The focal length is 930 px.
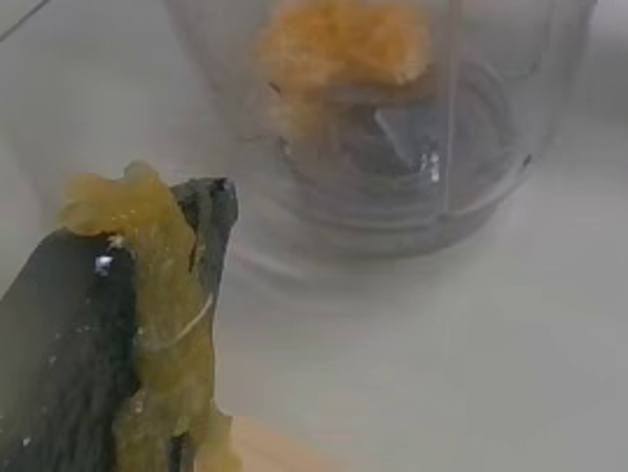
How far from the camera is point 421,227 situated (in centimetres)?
25.6

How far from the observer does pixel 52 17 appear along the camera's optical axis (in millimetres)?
362

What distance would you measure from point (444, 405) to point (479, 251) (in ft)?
0.173

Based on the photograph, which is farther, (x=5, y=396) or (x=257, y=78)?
(x=257, y=78)

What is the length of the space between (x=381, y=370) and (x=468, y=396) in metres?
0.024

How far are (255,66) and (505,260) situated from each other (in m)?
0.106

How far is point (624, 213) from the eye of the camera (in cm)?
27.8

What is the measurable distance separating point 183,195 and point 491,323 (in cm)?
18.8

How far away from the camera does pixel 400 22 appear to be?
193 millimetres

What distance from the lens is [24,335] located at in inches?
2.68

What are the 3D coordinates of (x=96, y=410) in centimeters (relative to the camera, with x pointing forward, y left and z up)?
(7.2, 1.5, -1.2)

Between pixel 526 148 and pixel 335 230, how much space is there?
0.063m

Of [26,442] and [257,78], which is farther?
[257,78]

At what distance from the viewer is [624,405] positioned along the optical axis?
239 mm

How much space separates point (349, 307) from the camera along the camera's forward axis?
0.881ft

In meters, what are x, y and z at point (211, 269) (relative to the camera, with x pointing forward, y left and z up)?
(0.089, 0.009, -0.003)

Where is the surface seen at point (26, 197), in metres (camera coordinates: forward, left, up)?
(0.287, 0.083, 0.012)

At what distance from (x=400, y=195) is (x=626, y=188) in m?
0.088

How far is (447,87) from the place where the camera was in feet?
0.708

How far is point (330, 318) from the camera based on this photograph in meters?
0.266
